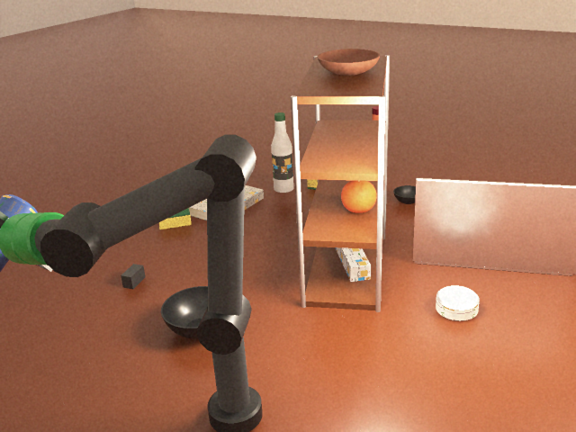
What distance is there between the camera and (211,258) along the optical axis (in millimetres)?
895

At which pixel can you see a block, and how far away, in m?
(132, 276), 1.421 m

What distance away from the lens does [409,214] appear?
1.692m

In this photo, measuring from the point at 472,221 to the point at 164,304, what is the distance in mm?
682

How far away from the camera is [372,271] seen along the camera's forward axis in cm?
142.1

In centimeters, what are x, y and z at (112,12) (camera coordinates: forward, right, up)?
(520.4, -145.0, 168.8)

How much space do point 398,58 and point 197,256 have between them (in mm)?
2133

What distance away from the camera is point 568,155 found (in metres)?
2.006

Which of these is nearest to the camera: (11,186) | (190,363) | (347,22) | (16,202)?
(16,202)

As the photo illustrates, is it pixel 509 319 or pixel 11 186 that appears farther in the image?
pixel 11 186

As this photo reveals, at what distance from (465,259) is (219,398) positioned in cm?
68.5

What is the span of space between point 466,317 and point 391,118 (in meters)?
1.301

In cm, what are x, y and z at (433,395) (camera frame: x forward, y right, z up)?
(108.2, 25.0, -30.9)

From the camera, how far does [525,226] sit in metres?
1.346

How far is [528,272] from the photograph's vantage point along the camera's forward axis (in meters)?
1.407

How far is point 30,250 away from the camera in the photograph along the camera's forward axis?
0.823 m

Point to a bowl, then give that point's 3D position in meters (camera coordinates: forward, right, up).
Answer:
(348, 58), at (1.305, 0.126, 0.328)

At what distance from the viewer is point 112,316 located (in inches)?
52.69

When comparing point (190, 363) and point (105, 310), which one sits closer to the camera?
point (190, 363)
